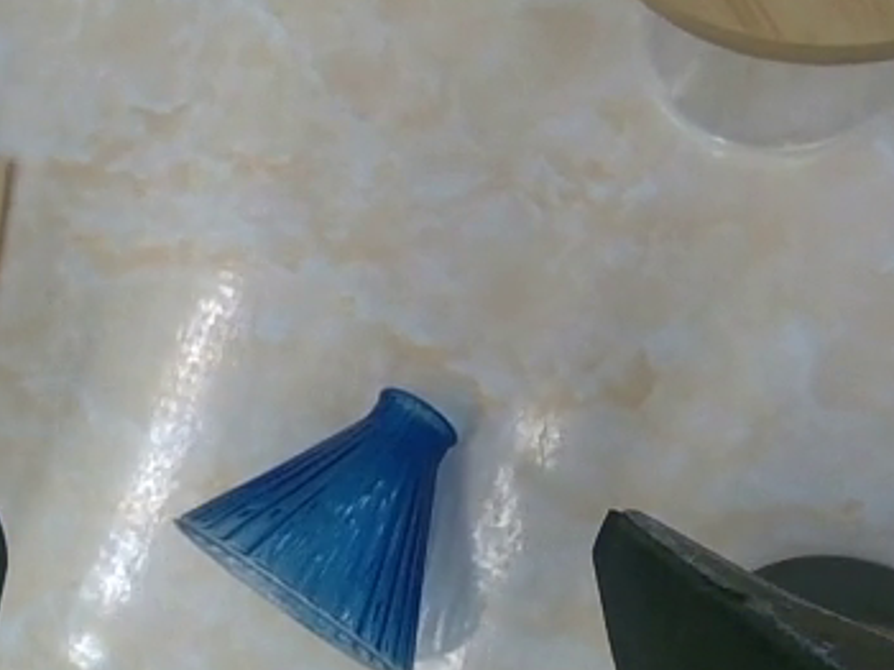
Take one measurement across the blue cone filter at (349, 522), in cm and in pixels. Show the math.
Actual size ~ 8.3 cm
Opposite edges: (287, 609), (432, 408)
Size in pixels = sqrt((432 - 287)**2 + (609 - 408)**2) = 248 px
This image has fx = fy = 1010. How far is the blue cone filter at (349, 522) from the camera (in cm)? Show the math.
Depth = focal length * actual size / size in pixels = 1010 * 8.3 / 248 = 33.8 cm
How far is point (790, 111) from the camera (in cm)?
32.7
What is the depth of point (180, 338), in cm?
40.2
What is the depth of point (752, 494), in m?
0.326
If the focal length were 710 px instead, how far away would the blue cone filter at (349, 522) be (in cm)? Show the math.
Depth = focal length * actual size / size in pixels = 710 * 8.3 / 248 = 23.8 cm
